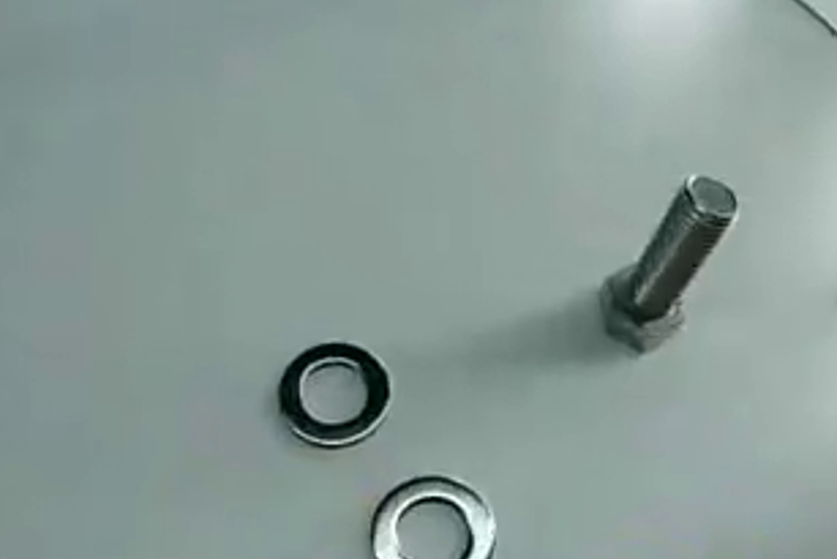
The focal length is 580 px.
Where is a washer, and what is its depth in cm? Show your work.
Position in the image: (443, 489)
Opposite edges: (372, 535), (494, 535)
Span in pixels = 494 - 372 = 122 px
Physical span ≈ 3.7 cm
Distance = focal length · physical span / span in pixels = 580 · 3.7 / 122 = 17.6 cm
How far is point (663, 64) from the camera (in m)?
0.301
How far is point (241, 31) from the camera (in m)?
0.285
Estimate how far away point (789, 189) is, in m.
0.257
